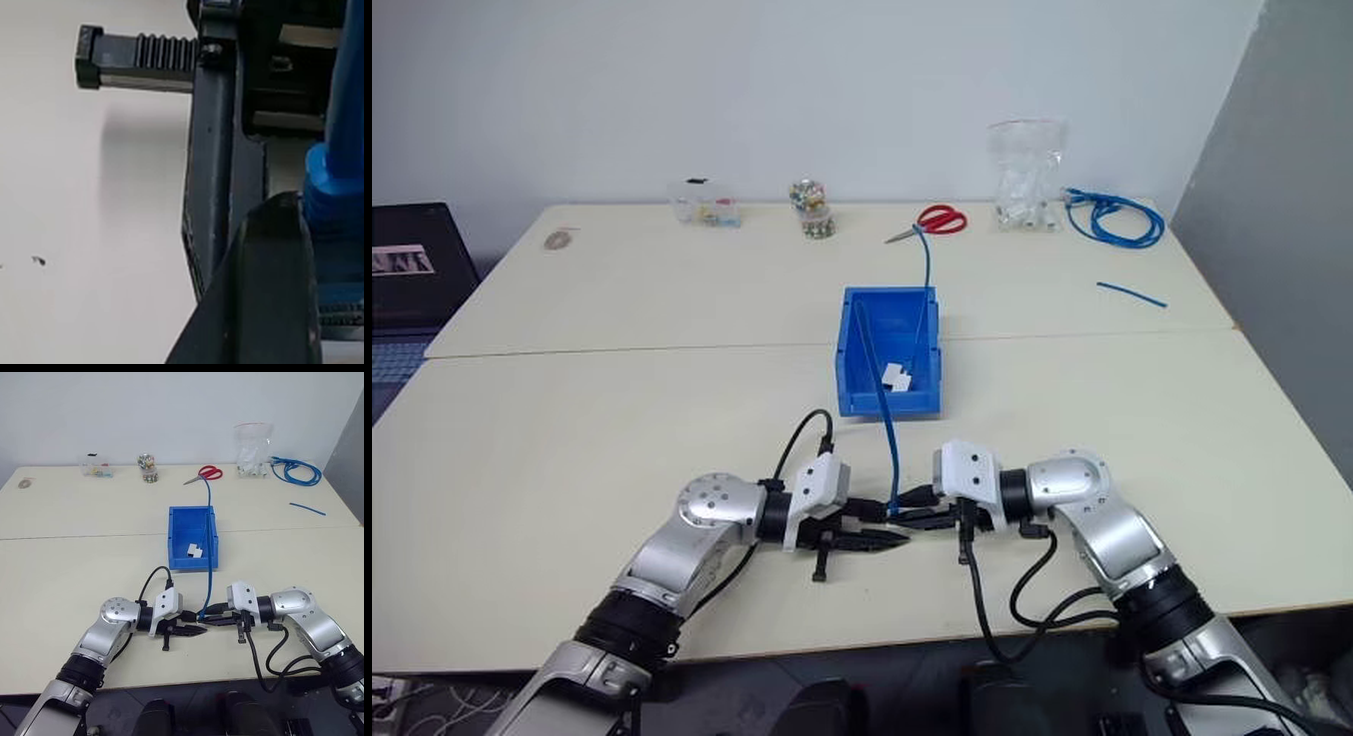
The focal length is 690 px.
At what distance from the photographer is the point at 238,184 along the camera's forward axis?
12.5cm

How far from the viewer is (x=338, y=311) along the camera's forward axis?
98 mm

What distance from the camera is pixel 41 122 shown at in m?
0.19

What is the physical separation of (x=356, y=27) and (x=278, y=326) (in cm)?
3.1

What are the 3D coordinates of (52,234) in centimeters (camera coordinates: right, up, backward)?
(-3.1, -1.3, -17.3)

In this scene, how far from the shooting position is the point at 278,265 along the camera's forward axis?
0.238ft

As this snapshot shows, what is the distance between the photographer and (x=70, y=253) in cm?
17.1

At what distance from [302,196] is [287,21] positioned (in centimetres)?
4.9

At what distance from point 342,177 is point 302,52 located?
0.06 meters

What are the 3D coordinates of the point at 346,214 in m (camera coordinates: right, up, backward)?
(0.020, -0.004, -0.083)

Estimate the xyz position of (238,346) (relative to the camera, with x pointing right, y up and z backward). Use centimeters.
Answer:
(0.5, -1.5, -6.5)

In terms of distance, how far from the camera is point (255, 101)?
0.495 feet

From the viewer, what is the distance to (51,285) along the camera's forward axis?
0.544ft

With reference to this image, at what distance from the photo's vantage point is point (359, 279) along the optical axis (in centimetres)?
9.3

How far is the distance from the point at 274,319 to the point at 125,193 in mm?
117

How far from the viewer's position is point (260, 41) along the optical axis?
0.13 m

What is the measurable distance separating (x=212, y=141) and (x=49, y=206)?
0.206 ft
